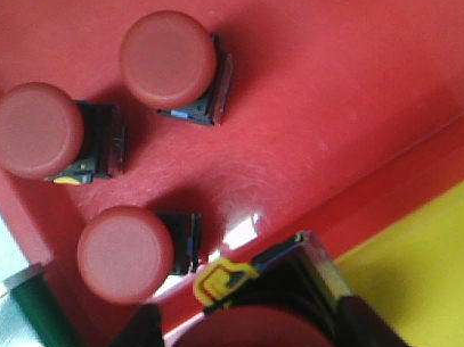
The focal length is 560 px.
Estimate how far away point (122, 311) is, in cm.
27.9
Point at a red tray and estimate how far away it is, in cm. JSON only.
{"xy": [401, 58], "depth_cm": 28.5}
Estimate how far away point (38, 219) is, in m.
0.28
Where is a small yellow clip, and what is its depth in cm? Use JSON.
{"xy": [224, 274], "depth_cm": 13.0}
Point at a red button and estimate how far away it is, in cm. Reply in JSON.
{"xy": [37, 123], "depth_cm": 22.3}
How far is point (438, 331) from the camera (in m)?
0.28
